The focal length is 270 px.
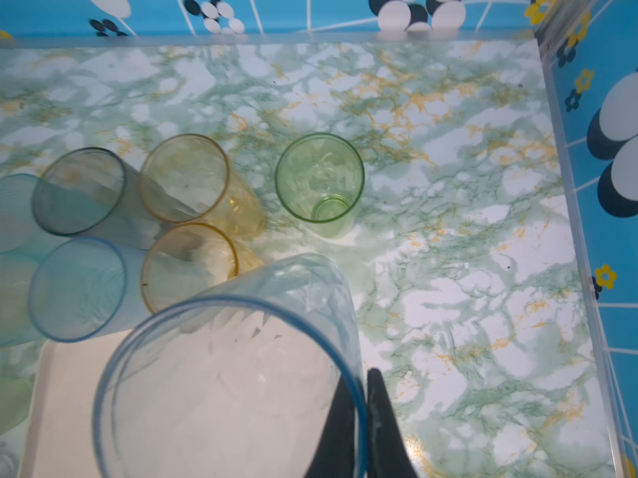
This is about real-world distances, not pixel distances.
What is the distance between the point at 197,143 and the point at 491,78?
1.419 feet

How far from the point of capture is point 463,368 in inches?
12.64

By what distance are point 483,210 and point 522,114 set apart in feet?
0.535

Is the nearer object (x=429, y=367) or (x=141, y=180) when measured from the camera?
(x=141, y=180)

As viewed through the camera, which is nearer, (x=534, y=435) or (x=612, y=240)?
(x=534, y=435)

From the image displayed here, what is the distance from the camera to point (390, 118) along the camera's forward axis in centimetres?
39.8

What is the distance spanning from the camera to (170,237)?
0.255m

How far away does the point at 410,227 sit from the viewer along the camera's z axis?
14.29 inches

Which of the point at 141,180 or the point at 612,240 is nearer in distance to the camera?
the point at 141,180

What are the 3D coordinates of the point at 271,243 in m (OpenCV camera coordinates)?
(-0.062, 0.006, 0.388)

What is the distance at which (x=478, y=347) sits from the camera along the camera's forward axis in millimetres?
323

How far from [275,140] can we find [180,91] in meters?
0.177

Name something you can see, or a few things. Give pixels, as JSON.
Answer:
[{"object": "standing green glass", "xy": [319, 181]}, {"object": "tall blue-rimmed glass", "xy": [233, 373]}]

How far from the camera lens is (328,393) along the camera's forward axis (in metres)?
0.139

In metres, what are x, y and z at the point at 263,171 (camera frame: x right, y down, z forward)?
(-0.078, -0.095, 0.411)

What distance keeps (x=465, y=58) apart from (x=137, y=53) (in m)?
0.536

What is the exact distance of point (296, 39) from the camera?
45.6cm

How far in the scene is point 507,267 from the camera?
0.334 meters
